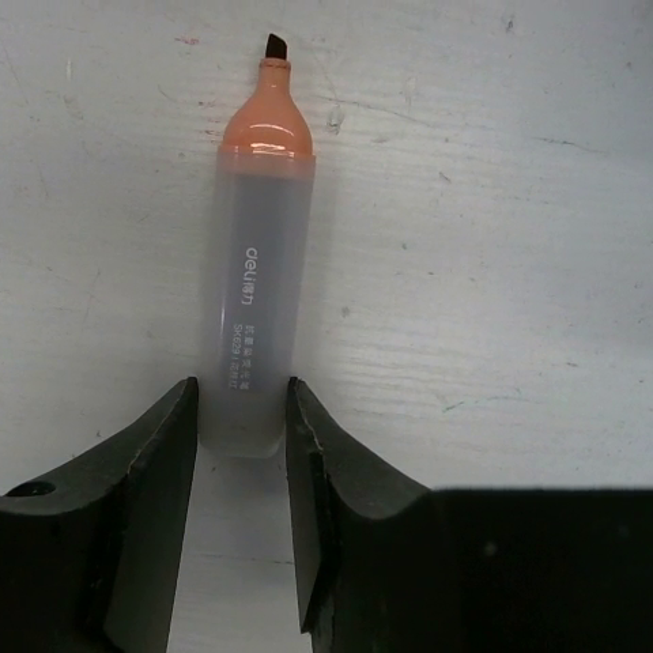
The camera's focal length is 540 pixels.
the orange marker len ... 0.11 metres
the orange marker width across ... 0.02 metres
